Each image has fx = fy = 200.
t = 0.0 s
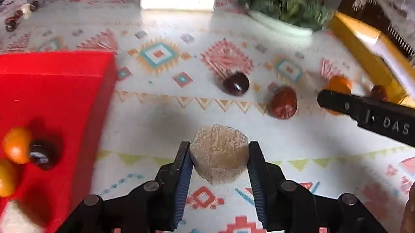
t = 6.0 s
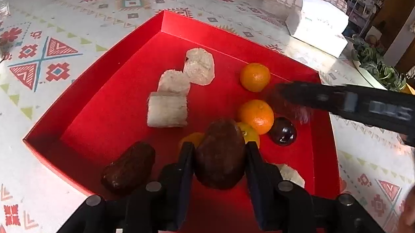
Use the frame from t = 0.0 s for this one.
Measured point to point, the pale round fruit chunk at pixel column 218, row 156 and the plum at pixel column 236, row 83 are 11 centimeters apart.
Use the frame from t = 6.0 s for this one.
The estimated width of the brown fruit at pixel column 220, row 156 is 3 centimeters.
